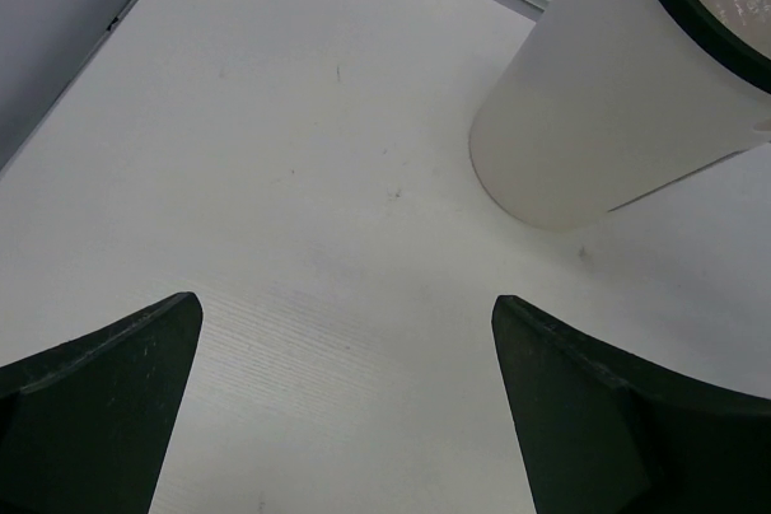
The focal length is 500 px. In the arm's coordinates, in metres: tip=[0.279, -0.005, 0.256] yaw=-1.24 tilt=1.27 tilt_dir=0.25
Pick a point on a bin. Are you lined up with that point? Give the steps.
Bin: at (587, 112)
Spot straight below the gripper: (274, 386)
Error right in the picture ≈ 0.174 m
Error up in the picture ≈ 0.161 m
Picture right, in the arm's axes = (cos(yaw), sin(yaw)) = (cos(-1.24), sin(-1.24)) = (0.325, -0.946)
Picture up, in the arm's axes = (-sin(yaw), cos(yaw)) = (0.946, 0.325)
Move = error right × picture right + error up × picture up = 0.174 × (0.325, -0.946) + 0.161 × (0.946, 0.325) = (0.209, -0.112) m
New position = tip + move = (0.279, -0.005) + (0.209, -0.112) = (0.488, -0.117) m
Distance to move = √(0.209² + (-0.112)²) = 0.237 m
Lined up (within 0.02 m)? 0.237 ≥ 0.02, so no
